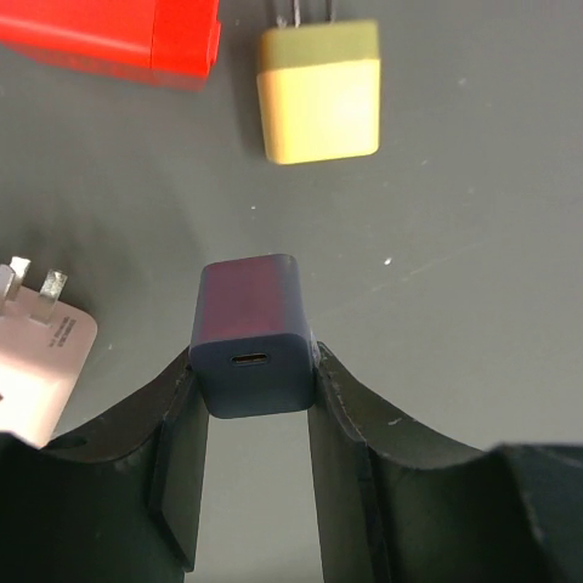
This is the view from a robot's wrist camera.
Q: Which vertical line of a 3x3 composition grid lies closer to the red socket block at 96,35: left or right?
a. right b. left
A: b. left
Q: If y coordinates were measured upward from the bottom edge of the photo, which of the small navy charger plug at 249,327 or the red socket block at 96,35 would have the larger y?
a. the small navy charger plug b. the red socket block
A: b. the red socket block
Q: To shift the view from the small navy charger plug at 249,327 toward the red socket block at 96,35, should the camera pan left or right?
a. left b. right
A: a. left
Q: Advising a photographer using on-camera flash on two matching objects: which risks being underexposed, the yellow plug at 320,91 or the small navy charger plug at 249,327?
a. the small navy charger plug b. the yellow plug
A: b. the yellow plug
